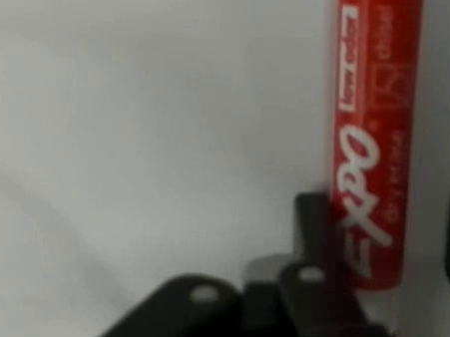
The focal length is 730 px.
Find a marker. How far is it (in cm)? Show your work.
Location: (378, 98)
Edges: (332, 100), (414, 101)
Apparent size = √((414 − 332)² + (101 − 100)²) = 82 px
Real size ≈ 1.6 cm
Distance from the camera = focal length × real size ÷ apparent size = 730 × 1.6 ÷ 82 = 14.2 cm
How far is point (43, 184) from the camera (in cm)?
17.8
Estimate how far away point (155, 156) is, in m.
0.176
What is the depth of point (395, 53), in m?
0.144
